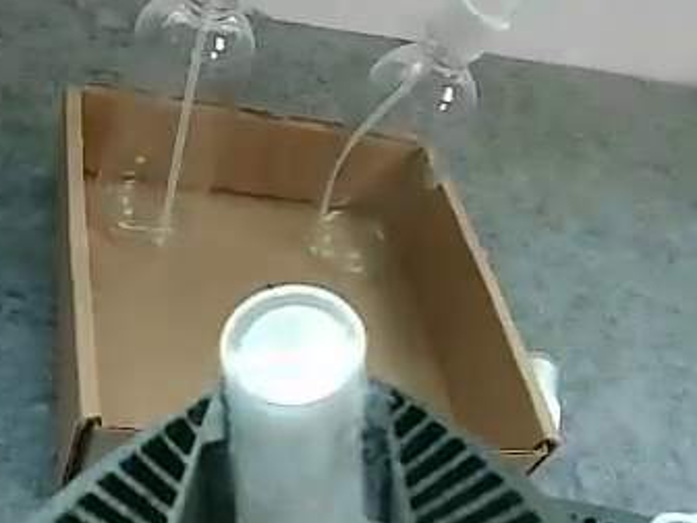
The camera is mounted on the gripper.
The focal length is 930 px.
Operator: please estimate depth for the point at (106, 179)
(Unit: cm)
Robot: The point at (106, 179) sits about 44.5 cm away.
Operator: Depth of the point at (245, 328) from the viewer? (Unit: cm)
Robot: 13.0 cm or so.
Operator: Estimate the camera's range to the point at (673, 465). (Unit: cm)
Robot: Estimated at 45.4 cm.
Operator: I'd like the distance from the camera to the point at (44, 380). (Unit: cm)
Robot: It's 36.2 cm away.
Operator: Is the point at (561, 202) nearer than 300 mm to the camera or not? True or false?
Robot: False
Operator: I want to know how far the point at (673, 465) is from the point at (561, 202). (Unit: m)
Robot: About 0.186 m, straight-line.
